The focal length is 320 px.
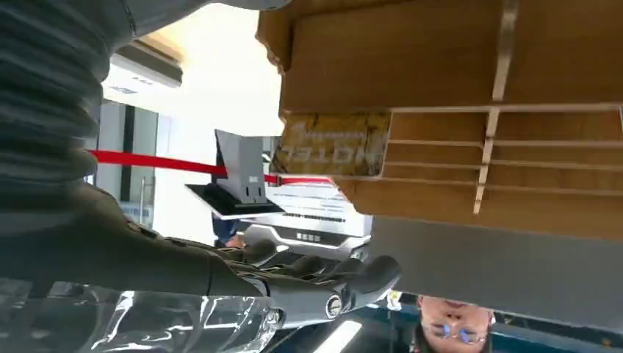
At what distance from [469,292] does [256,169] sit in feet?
4.631

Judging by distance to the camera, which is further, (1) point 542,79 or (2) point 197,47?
(2) point 197,47

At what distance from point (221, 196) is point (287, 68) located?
1475mm

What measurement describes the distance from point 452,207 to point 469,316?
62.9 centimetres

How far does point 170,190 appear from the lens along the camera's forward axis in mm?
3492

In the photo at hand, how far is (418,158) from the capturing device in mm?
186

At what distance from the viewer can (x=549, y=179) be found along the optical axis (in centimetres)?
18.0

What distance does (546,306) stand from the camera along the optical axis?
1.105 feet

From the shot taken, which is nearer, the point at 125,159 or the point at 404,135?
the point at 404,135

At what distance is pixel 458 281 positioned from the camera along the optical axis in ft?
1.220

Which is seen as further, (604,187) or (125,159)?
(125,159)

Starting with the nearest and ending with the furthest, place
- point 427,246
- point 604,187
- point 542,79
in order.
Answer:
point 542,79, point 604,187, point 427,246

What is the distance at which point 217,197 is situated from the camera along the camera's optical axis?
1553 millimetres

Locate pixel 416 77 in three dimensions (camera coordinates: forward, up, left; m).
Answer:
(0.142, 0.045, -0.047)

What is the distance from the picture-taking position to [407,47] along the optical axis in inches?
5.69

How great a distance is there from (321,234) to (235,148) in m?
6.677

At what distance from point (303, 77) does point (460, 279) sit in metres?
0.323

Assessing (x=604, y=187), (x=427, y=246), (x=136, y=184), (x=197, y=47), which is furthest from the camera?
(x=136, y=184)

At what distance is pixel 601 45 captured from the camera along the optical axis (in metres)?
0.117

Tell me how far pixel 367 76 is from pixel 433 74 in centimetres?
2.9

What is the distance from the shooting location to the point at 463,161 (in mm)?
176

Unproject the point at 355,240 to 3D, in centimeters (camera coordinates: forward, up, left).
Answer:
(764.0, -146.5, -105.9)

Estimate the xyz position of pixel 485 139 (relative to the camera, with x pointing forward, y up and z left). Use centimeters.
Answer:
(15.3, 1.9, -8.5)
